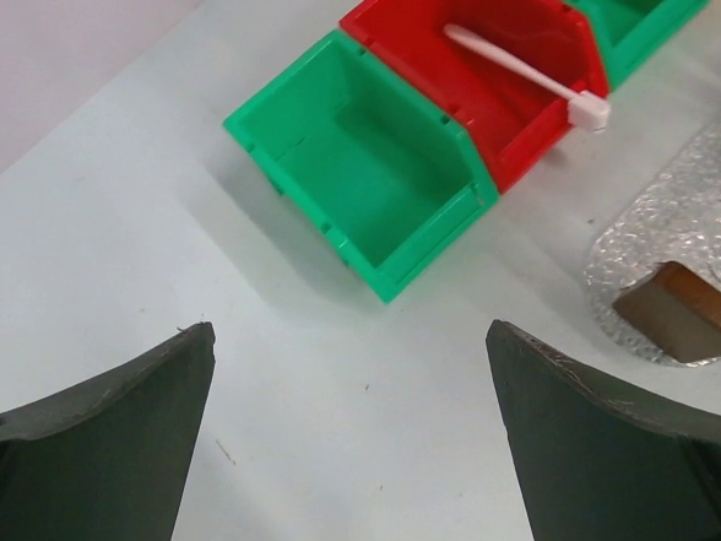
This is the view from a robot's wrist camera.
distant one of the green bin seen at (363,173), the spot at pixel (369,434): green bin seen at (363,173)
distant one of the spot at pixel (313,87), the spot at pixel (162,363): spot at pixel (313,87)
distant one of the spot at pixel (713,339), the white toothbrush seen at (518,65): white toothbrush seen at (518,65)
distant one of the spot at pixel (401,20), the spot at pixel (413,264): spot at pixel (401,20)
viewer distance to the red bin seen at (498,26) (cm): 40
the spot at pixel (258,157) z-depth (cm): 35
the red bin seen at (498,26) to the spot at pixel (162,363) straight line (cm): 40
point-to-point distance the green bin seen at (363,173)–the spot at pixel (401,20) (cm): 14
